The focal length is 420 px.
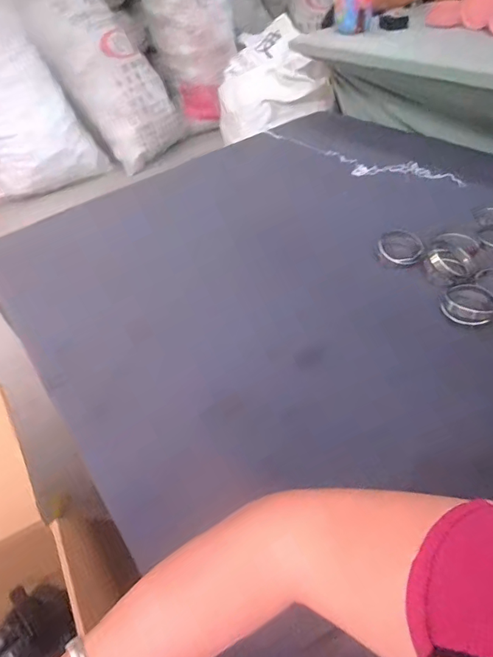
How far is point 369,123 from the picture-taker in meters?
1.156

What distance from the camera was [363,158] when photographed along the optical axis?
1.240 metres

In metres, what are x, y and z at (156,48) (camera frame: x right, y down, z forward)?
(-0.464, -1.449, 2.191)

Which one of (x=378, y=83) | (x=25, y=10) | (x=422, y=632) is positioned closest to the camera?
(x=422, y=632)

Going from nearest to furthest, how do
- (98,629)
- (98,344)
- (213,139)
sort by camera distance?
(98,629) < (98,344) < (213,139)

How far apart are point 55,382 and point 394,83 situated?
0.999 m

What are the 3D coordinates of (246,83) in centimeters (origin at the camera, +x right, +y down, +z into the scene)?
(0.1, -76.6, 132.3)

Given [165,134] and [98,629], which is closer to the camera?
[98,629]

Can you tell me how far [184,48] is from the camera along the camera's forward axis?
2128 millimetres

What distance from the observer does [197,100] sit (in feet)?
7.524

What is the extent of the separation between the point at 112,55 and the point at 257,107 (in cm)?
104.2

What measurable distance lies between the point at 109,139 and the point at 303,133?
1154mm

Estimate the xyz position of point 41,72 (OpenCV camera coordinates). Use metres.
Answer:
(-0.909, -1.136, 1.881)

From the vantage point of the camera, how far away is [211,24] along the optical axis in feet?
6.698

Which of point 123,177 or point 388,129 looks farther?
point 123,177

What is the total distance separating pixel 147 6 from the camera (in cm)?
202.1

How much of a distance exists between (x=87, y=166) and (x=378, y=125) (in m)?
1.482

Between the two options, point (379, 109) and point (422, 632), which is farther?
point (379, 109)

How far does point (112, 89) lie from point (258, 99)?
1.029m

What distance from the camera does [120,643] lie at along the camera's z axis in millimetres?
264

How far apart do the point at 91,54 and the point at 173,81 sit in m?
0.499

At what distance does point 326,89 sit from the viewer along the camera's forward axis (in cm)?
117.2

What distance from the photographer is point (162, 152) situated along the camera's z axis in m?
2.147
